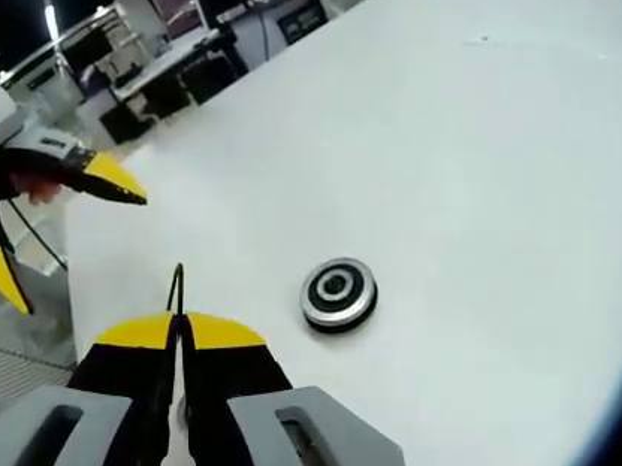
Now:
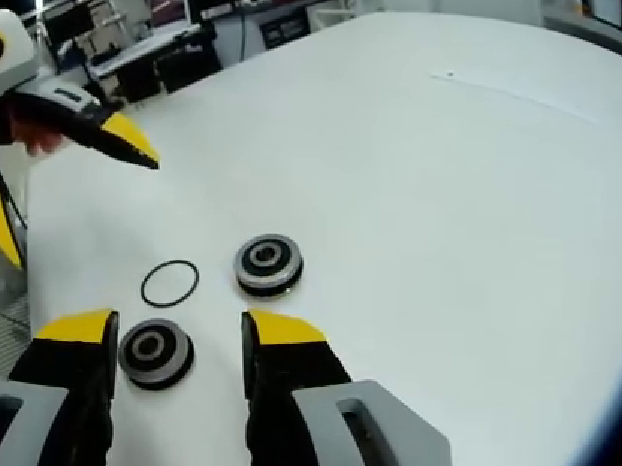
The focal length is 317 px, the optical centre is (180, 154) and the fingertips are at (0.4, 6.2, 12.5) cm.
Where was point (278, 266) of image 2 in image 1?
[351, 298]
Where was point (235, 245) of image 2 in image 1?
[298, 276]
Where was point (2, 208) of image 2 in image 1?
[5, 262]
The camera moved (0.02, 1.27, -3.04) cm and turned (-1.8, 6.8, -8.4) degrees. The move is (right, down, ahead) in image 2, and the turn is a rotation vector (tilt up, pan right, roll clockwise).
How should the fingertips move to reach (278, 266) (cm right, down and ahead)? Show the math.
Same point in image 1: (351, 298)
Lens distortion: too large to triangulate
Depth: about 17.2 cm
Right of the camera: about 5.8 cm
Down from the camera: about 6.6 cm
Offset = (right, down, depth) - fingertips = (5.8, 6.6, 17.2) - (0.4, 6.2, 12.5) = (5.4, 0.4, 4.7) cm
Would closing now pinch that exact spot? no
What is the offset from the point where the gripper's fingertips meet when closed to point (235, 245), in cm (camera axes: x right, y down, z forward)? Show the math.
Same point in image 1: (298, 276)
Lens distortion: too large to triangulate
Depth: about 22.6 cm
Right of the camera: about 4.1 cm
Down from the camera: about 6.7 cm
Offset = (right, down, depth) - fingertips = (4.1, 6.7, 22.6) - (0.4, 6.2, 12.5) = (3.7, 0.5, 10.1) cm
Would closing now pinch that exact spot? no
